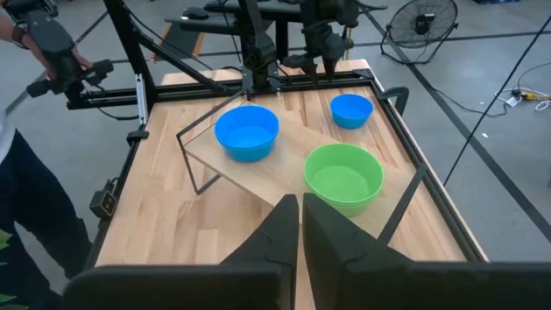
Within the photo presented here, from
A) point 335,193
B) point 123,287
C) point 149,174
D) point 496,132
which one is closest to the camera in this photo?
point 123,287

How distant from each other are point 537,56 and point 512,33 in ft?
1.89

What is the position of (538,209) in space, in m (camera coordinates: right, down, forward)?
(1.454, 0.303, 1.562)

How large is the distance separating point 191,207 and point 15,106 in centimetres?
280.8

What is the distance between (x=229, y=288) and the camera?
3.5 cm

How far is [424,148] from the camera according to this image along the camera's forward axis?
1.93m

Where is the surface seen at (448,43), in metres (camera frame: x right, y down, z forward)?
(1.839, -1.189, 3.015)

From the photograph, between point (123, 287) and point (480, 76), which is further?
point (480, 76)

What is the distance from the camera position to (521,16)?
341.7 centimetres

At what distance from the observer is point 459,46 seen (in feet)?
9.65

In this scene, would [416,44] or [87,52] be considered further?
[87,52]

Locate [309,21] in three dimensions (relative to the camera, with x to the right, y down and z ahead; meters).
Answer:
(0.077, -0.302, 0.643)

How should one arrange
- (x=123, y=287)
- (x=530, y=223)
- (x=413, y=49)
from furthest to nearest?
(x=413, y=49) > (x=530, y=223) > (x=123, y=287)

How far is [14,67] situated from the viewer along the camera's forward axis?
2951 mm

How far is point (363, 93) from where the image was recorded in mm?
923

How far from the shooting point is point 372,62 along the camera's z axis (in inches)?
110.58

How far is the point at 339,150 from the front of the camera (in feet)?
1.56

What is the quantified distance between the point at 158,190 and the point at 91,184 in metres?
1.41

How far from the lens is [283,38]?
1215 millimetres

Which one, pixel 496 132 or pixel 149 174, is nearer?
pixel 149 174

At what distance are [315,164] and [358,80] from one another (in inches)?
23.56

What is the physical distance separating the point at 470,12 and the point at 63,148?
4.63m

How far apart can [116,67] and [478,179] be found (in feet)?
10.56
